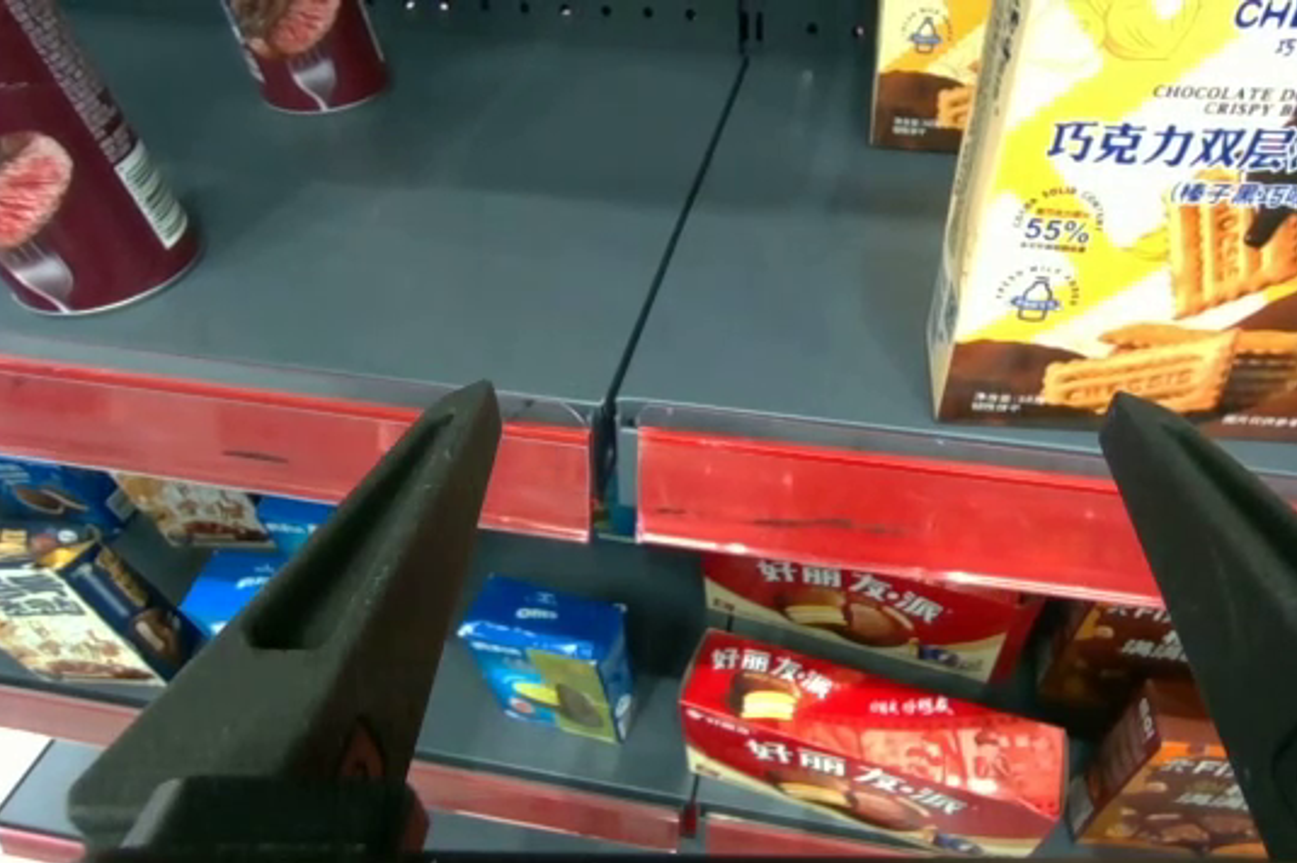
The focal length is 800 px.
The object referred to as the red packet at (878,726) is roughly 0.24m long.
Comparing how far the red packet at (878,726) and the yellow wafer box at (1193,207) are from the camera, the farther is the red packet.
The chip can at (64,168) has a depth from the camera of 0.27m.
